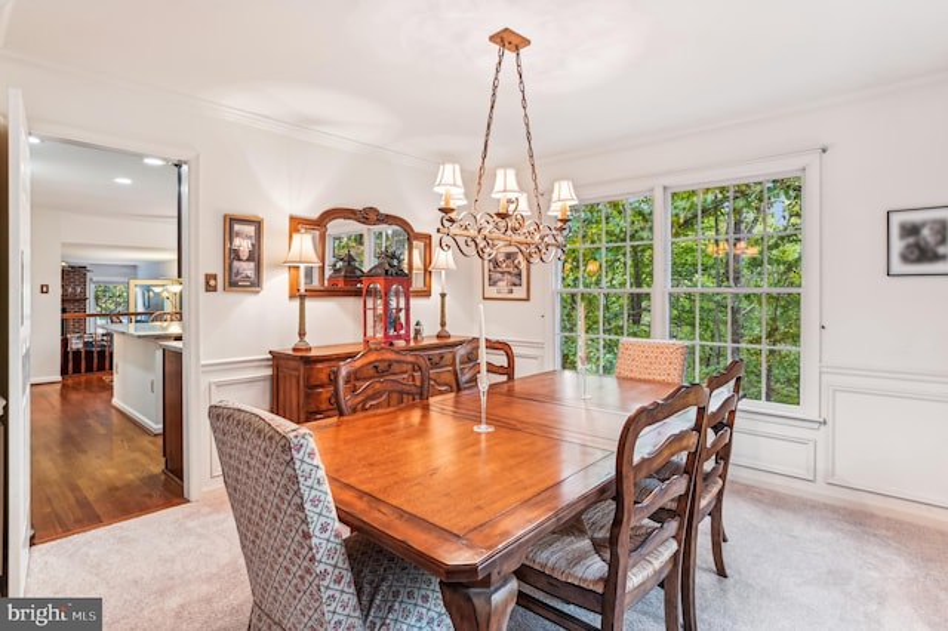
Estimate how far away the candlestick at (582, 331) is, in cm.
264.6
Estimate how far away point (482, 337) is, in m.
1.901
